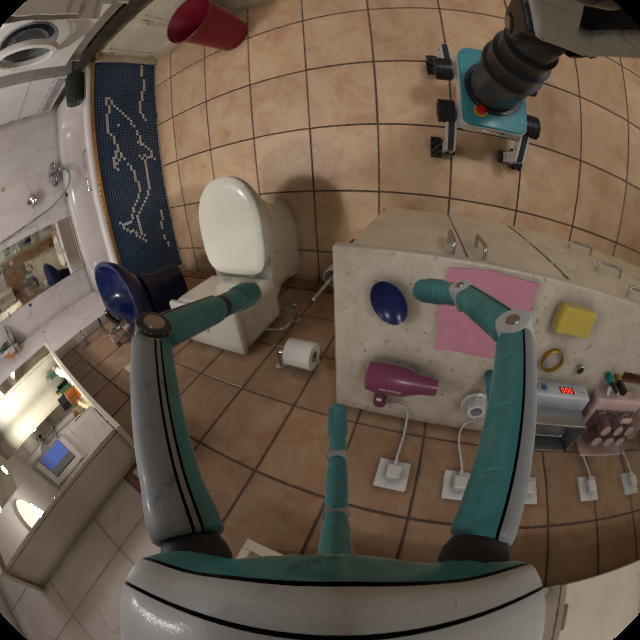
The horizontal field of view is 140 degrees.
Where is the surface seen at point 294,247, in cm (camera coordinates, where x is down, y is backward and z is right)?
(-41.1, -144.0, -14.5)

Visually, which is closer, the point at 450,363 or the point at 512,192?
the point at 450,363

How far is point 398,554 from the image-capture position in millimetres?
395

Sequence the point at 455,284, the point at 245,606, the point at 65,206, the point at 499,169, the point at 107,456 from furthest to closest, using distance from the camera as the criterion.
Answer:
the point at 65,206
the point at 499,169
the point at 107,456
the point at 455,284
the point at 245,606

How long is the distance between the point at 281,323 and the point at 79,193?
2.049 meters

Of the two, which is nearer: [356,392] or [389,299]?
[389,299]

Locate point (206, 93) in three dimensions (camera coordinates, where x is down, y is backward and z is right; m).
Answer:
(-1.405, -1.080, -0.704)

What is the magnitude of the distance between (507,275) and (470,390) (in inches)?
12.53

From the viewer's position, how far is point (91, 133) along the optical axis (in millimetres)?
857

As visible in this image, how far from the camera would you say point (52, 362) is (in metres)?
0.827

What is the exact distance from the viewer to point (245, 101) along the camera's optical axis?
106.6cm

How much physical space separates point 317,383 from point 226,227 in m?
0.758

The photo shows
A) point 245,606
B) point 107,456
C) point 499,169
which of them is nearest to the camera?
point 245,606

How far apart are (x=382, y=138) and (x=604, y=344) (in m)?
1.170

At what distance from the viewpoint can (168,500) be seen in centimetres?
3.6

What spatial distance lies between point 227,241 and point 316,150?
2.107ft

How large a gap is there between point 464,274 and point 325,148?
104.6cm

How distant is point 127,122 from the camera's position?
3.467 ft

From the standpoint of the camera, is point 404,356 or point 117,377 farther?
point 117,377

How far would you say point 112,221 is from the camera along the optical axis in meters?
1.239

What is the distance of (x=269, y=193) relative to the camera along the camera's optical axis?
1.351 m

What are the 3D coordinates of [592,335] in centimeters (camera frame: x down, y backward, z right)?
(3.6, -36.5, 62.5)

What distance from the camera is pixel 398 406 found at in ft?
2.297
